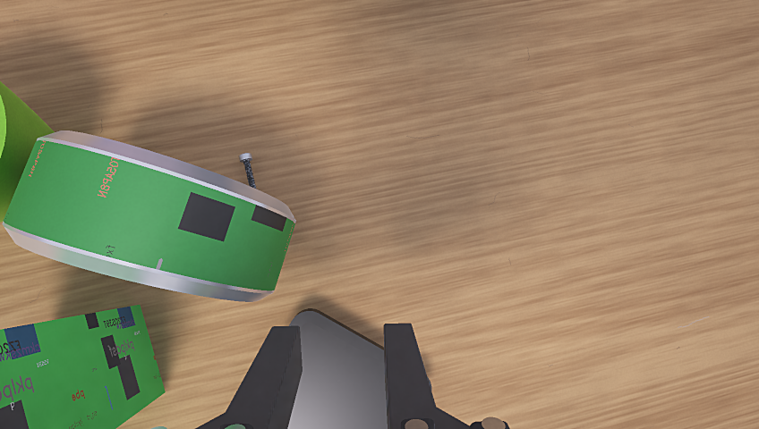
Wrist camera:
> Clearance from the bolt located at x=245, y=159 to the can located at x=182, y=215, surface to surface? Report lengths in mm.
6
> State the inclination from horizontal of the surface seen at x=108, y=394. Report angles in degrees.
90
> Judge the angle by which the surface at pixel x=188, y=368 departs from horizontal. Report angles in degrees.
0
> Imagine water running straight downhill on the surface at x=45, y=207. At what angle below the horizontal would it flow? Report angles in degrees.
22
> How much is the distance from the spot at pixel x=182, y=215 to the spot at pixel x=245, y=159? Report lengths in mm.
84
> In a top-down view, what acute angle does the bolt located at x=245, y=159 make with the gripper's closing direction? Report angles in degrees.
76
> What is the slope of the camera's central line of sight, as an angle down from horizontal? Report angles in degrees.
81
